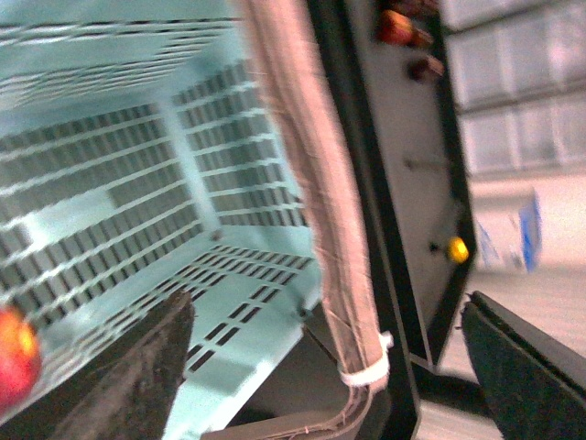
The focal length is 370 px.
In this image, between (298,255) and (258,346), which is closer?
(258,346)

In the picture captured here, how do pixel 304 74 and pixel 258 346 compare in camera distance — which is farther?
pixel 258 346

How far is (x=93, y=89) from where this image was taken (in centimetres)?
32.6

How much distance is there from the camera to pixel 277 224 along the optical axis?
0.422 meters

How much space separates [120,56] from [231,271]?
9.30 inches

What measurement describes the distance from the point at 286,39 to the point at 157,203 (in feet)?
1.093

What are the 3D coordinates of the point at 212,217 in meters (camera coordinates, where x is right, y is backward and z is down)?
(-0.104, -0.478, -0.009)

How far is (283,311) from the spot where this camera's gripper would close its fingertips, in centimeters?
24.0

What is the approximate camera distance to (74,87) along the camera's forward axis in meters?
0.301

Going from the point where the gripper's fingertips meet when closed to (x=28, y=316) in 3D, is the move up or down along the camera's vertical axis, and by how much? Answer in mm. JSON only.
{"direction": "down", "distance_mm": 61}

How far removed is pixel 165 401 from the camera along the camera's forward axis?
2.78 inches

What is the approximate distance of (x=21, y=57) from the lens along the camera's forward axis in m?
0.216

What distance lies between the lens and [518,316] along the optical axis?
3.19 inches

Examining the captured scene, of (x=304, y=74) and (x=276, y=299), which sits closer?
(x=304, y=74)

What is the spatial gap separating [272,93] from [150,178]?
0.318 meters

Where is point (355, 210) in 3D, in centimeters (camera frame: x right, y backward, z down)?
(2.9, -17.0, -0.7)

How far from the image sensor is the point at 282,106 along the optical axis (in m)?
0.145

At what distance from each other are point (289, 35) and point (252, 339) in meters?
0.246

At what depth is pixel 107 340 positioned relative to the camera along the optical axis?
0.351m

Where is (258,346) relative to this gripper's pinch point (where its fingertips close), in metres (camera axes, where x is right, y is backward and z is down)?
(-0.037, -0.201, 0.080)

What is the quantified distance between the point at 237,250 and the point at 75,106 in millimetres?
232

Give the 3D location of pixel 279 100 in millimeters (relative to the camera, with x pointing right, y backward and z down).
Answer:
(-5, -144, -49)

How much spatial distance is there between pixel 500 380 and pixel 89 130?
407mm

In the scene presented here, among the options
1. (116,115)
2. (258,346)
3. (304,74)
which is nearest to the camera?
(304,74)

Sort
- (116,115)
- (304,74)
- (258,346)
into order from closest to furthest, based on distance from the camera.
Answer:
1. (304,74)
2. (258,346)
3. (116,115)

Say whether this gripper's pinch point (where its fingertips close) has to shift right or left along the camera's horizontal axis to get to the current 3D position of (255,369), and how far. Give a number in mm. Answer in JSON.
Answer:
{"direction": "left", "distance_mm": 37}

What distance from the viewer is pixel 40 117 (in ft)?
1.092
